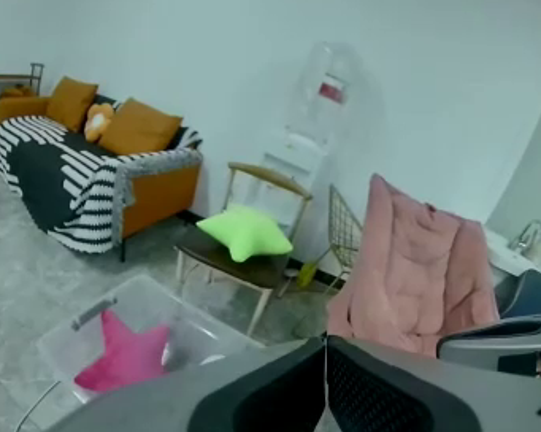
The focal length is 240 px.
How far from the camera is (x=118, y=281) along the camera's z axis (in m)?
1.086

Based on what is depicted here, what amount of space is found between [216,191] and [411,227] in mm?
1198

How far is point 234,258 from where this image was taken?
749mm

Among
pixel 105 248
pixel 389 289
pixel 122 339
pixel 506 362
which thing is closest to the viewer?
pixel 506 362

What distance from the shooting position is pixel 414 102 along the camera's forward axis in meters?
1.051

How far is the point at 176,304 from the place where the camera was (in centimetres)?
79.0

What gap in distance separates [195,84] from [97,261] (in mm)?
1135

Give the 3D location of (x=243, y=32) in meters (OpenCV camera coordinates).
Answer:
(-0.193, -1.050, 1.212)

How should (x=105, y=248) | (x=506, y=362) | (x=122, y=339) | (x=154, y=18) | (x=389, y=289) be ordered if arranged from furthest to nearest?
(x=154, y=18) > (x=105, y=248) > (x=389, y=289) > (x=122, y=339) > (x=506, y=362)

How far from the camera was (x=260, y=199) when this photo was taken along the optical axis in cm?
122.5

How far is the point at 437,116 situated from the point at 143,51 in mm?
1904

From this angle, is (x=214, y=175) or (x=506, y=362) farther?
(x=214, y=175)

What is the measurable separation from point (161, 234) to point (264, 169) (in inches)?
34.53

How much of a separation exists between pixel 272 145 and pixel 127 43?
1.430 meters

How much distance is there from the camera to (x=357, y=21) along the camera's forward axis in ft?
3.319

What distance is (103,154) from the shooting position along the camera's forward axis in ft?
4.471

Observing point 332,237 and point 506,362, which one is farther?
point 332,237

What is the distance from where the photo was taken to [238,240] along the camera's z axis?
785 millimetres

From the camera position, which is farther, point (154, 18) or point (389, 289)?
point (154, 18)

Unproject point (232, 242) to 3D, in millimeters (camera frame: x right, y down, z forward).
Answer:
(-125, 85, 789)

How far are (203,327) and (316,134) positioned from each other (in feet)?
3.140

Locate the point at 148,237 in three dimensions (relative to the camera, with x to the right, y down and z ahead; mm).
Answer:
(-756, 129, 1452)

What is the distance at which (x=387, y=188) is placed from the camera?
793 mm
